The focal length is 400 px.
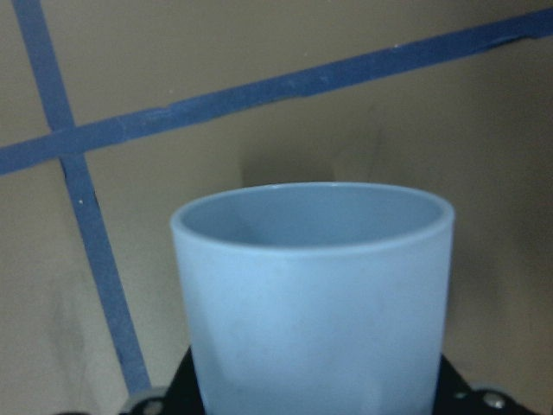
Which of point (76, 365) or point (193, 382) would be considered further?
point (76, 365)

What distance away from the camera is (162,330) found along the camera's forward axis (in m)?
0.163

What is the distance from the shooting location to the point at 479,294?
6.39 inches

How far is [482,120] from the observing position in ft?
0.505

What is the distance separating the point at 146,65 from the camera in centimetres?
15.1

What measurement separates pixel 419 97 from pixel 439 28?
2.6 cm

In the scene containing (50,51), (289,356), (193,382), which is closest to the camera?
(289,356)

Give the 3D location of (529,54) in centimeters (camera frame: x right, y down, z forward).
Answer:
(9.5, -5.8, 15.1)

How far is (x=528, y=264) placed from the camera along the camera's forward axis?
161 mm

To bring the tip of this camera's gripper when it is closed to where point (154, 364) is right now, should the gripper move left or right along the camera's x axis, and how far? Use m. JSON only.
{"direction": "left", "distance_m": 0.063}

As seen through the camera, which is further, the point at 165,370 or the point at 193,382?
the point at 165,370

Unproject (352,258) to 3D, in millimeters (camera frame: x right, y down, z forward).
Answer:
(18, 12, 97)

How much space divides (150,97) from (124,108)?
1.1cm

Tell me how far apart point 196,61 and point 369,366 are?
120 millimetres

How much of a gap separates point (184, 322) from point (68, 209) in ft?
0.209

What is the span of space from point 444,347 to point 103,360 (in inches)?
5.51

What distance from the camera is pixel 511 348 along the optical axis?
0.542 feet

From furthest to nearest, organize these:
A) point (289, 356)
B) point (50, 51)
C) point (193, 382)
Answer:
point (50, 51) → point (193, 382) → point (289, 356)

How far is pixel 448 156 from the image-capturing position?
15.6cm

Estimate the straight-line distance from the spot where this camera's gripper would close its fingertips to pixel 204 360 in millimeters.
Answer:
58

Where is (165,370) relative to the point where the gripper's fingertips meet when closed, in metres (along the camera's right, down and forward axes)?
(-0.058, 0.009, 0.004)

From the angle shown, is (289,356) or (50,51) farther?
(50,51)

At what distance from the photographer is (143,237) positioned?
0.518 ft

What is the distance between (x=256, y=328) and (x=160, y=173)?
8.1 centimetres

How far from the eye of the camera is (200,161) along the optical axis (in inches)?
6.09

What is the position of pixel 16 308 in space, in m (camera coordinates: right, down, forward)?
(-0.105, 0.040, 0.161)
